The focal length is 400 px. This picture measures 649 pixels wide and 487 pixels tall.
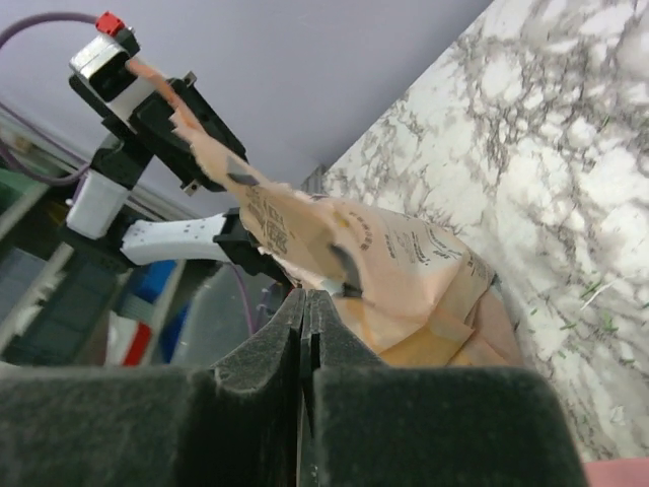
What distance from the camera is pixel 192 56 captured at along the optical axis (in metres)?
0.711

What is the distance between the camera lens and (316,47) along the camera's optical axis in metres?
0.697

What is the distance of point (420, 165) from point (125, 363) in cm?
204.0

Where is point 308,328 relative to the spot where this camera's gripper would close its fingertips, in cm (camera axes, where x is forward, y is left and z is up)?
(-4.8, -0.2, -0.3)

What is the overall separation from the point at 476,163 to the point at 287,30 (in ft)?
1.410

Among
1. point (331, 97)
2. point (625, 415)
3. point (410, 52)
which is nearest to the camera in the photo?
point (625, 415)

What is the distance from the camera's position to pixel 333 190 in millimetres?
742

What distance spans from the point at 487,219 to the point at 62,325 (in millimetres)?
2097

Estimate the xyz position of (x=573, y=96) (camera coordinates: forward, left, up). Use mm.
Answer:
(384, -240, 144)

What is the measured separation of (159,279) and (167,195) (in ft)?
6.018

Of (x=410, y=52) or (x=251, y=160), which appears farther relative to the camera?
(x=251, y=160)

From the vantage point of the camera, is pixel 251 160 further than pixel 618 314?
Yes

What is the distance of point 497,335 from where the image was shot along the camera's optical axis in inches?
11.65

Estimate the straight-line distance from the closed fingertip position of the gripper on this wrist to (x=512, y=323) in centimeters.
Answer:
23.1

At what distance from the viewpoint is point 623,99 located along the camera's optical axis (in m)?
0.338

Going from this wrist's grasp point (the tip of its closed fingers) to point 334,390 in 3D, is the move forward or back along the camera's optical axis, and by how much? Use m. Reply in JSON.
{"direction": "back", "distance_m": 0.116}

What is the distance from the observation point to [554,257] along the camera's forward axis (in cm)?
31.5

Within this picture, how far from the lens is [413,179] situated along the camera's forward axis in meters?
0.542

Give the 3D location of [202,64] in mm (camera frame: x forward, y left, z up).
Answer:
(720, 225, 328)

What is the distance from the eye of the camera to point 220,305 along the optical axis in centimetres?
91.7

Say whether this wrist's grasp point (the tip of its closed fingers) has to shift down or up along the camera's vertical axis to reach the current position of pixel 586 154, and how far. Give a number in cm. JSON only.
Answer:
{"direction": "up", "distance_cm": 9.6}

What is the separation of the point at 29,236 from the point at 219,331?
1645 millimetres

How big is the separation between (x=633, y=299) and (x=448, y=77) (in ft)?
1.498

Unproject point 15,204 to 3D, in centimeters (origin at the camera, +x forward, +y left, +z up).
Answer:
(187.1, 147.4, 19.4)

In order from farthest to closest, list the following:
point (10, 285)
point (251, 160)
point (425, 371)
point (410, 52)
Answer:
1. point (10, 285)
2. point (251, 160)
3. point (410, 52)
4. point (425, 371)

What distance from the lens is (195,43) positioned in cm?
69.6

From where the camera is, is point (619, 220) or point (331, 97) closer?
point (619, 220)
